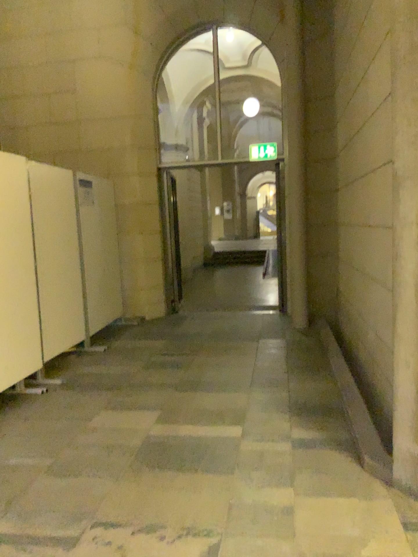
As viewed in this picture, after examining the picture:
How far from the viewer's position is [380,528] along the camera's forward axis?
77.1 inches

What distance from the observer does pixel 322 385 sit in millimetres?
3680

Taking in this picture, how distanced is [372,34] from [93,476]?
327 cm

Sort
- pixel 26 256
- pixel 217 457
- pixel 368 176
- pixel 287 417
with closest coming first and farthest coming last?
pixel 217 457
pixel 287 417
pixel 368 176
pixel 26 256

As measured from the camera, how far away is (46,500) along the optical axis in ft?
7.42

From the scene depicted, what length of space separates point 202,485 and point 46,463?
0.93m

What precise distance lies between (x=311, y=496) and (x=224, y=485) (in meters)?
0.43

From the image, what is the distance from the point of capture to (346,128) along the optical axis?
13.7ft

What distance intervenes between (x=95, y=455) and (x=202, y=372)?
1552 mm

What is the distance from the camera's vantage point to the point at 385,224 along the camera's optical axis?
2.66 metres

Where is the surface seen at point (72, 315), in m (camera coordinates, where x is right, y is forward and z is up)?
(-1.41, 4.82, -0.45)

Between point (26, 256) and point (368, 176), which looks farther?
point (26, 256)

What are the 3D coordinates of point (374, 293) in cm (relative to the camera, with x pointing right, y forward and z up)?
(112, 314, -14)

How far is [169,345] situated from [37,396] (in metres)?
1.61

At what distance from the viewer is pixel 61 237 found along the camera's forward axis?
4.56m

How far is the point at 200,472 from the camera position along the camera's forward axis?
8.05ft

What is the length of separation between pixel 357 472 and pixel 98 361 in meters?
2.84

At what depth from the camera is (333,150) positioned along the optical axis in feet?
15.9

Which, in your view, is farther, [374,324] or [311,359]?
[311,359]

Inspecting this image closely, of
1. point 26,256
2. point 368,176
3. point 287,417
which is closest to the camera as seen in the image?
point 287,417

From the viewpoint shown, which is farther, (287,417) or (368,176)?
(368,176)

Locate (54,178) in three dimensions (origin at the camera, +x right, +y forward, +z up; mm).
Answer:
(-1490, 4504, 912)

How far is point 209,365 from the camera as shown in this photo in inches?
169
